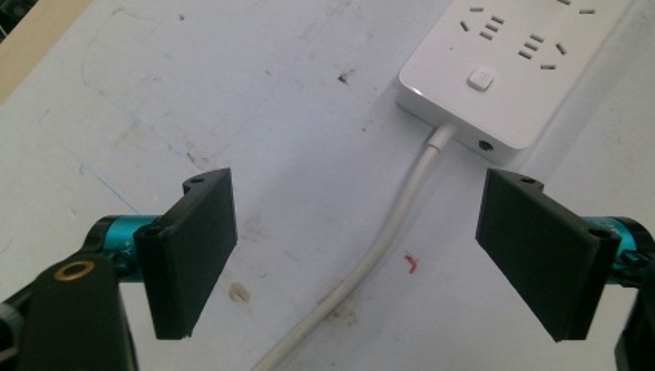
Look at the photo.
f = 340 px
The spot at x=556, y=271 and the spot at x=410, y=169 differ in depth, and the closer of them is the spot at x=556, y=271.
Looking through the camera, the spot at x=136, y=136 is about 10.3 in away.
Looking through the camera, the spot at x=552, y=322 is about 3.1 in away.
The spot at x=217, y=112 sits 10.0 in from the camera.
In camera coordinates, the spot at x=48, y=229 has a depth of 10.0 in.
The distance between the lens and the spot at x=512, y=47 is 7.7 in.
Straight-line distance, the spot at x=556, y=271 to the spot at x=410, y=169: 5.7 in.
